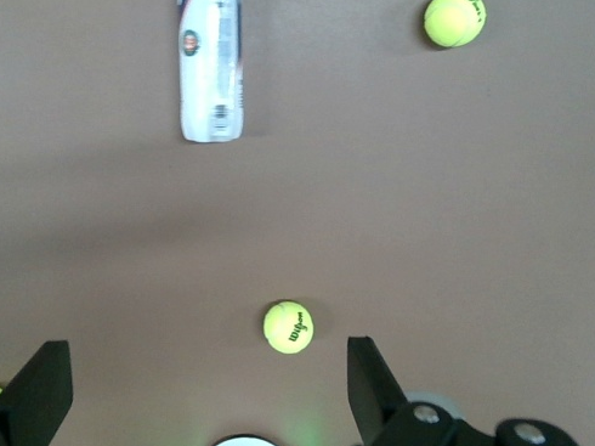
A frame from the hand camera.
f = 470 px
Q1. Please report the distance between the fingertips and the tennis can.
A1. About 42.7 centimeters.

